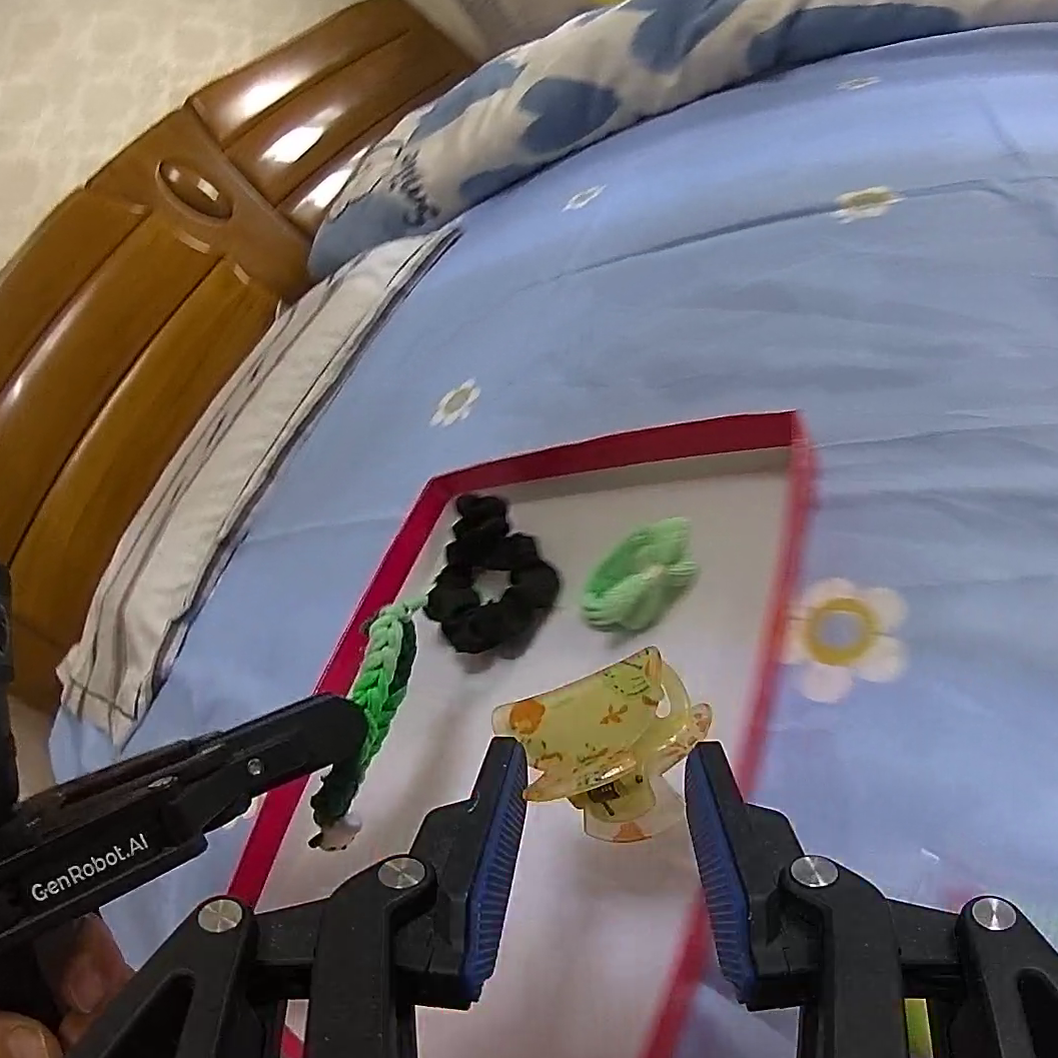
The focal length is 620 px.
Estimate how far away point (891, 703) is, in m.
0.167
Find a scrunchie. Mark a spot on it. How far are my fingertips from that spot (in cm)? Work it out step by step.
Where the fingertips would meet: at (606, 766), depth ≈ 12.9 cm
Scrunchie: at (473, 626), depth ≈ 25.8 cm
Ahead = object depth - fingertip depth = 25.8 - 12.9 = 12.9 cm
Right of the fingertips ≈ -5.5 cm
Down from the fingertips ≈ -2.4 cm
Straight-line distance = √(ahead² + right² + down²) = √(12.9² + (-5.5)² + (-2.4)²) = 14.2 cm
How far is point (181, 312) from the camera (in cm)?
78.5
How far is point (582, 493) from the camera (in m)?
0.291
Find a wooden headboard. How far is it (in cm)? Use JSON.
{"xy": [162, 336], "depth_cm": 76.6}
